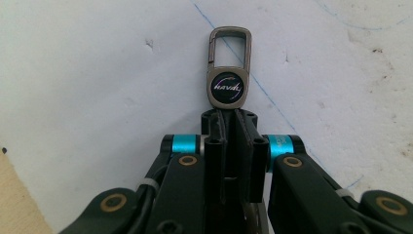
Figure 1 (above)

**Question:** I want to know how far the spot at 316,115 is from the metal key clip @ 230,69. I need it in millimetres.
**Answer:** ~57 mm

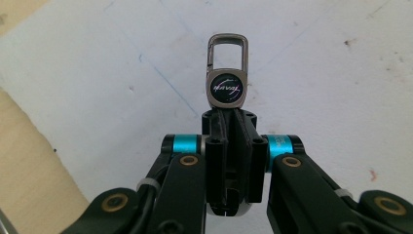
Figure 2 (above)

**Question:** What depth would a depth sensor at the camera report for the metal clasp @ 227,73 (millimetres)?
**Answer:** ~135 mm

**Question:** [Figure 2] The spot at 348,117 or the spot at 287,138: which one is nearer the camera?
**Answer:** The spot at 287,138

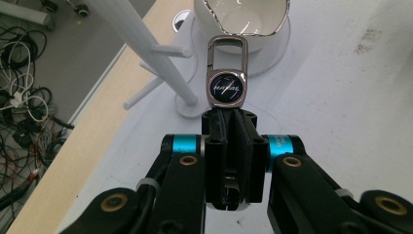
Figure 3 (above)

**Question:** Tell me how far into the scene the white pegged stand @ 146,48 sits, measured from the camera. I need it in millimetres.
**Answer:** ~164 mm

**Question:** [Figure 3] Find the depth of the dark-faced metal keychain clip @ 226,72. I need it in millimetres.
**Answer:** ~141 mm

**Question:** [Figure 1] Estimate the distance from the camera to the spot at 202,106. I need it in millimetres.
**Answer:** ~112 mm

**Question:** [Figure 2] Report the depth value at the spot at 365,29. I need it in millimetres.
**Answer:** ~224 mm

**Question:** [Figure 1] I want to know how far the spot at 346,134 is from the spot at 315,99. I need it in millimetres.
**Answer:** ~25 mm

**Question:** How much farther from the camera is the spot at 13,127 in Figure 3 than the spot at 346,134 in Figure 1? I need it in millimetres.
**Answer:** 990 mm

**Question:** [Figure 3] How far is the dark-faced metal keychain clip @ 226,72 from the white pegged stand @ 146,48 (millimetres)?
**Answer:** ~69 mm

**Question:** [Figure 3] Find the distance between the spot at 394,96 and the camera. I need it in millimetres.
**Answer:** ~313 mm

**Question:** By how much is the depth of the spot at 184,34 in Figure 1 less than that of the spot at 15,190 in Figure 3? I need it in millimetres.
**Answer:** 927 mm

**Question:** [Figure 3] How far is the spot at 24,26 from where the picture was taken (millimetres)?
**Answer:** ~1234 mm

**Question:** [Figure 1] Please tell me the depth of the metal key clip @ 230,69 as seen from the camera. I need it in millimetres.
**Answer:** ~86 mm

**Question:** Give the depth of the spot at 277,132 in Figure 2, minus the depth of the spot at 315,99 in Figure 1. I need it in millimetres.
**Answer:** 102 mm

